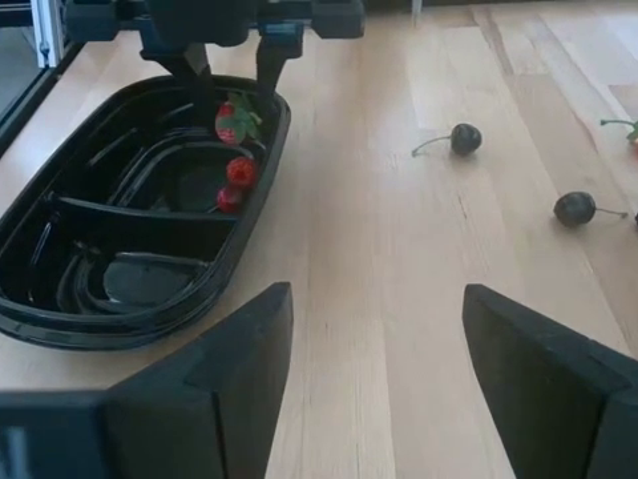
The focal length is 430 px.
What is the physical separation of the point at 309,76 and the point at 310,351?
0.31 meters

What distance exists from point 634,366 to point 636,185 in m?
0.33

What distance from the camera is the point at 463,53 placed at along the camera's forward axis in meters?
0.46

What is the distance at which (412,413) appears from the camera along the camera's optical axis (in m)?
0.23

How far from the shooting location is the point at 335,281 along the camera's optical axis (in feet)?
0.95

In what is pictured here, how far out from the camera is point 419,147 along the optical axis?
371 millimetres

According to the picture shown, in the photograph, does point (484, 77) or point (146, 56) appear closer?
point (146, 56)

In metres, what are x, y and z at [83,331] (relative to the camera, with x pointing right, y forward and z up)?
(-0.120, 0.225, -0.047)

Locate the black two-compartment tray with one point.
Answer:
(51, 313)

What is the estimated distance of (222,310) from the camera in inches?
11.11

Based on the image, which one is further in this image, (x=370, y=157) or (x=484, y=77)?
(x=484, y=77)

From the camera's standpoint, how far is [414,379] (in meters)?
0.24

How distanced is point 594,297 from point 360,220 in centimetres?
16.4

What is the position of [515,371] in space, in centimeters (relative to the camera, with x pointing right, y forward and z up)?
(3.6, 7.7, -2.4)

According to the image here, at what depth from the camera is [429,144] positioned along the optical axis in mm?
371

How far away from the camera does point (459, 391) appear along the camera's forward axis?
23.5cm

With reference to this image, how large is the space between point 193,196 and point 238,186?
0.147 ft

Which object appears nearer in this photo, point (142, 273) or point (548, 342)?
point (548, 342)
